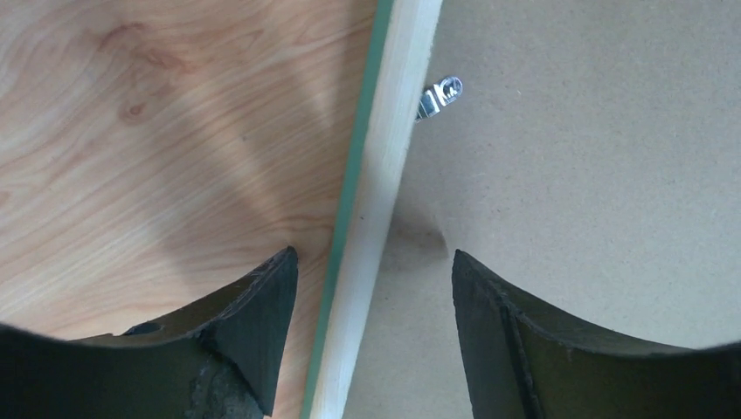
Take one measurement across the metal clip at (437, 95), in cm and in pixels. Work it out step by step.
Physical size ≈ 1.9 cm
Edge pixels: (418, 111), (459, 79)
Size in pixels = sqrt((459 - 418)^2 + (111 - 79)^2) = 52 px
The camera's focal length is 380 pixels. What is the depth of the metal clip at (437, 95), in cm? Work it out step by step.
Distance = focal length * physical size / size in pixels = 380 * 1.9 / 52 = 13.9 cm
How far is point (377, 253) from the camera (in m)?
0.15
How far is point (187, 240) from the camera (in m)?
0.14
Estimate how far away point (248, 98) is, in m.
0.12
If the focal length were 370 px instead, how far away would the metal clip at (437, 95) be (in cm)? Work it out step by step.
Distance = focal length * physical size / size in pixels = 370 * 1.9 / 52 = 13.5 cm
